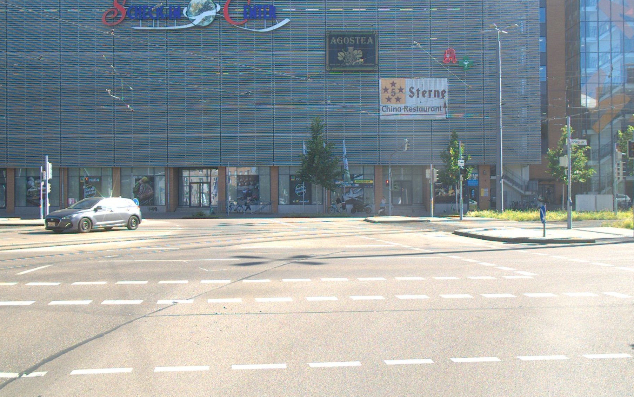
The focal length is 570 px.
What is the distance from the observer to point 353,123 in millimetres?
57752

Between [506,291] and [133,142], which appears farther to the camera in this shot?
[133,142]

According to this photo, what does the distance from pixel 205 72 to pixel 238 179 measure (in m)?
16.0

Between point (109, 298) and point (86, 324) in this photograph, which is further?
point (109, 298)

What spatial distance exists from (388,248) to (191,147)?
44867 mm

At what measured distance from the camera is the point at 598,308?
774cm

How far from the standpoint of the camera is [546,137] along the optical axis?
208 ft

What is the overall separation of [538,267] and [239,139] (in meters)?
47.9

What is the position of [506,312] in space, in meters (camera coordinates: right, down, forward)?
(2.48, 1.41, 7.39)

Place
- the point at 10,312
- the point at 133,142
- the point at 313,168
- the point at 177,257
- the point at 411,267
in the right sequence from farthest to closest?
the point at 133,142 > the point at 313,168 > the point at 177,257 > the point at 411,267 > the point at 10,312

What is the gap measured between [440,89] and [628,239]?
136 ft

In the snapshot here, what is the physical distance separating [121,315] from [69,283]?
2.89 metres

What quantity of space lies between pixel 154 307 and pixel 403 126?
51830mm

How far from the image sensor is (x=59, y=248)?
52.8 feet

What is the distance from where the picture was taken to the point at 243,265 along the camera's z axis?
11.7 meters

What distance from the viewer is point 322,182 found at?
4960cm

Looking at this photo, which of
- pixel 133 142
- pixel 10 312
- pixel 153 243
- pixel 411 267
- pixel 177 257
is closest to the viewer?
pixel 10 312

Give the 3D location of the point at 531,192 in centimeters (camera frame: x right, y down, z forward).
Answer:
(2225, -57, 5854)

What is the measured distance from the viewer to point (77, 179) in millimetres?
58258

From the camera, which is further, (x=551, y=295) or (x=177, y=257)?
(x=177, y=257)

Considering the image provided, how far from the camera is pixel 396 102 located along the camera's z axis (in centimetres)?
5748

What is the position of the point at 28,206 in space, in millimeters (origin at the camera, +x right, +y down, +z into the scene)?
(-29240, 724, 57787)

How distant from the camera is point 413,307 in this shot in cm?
766
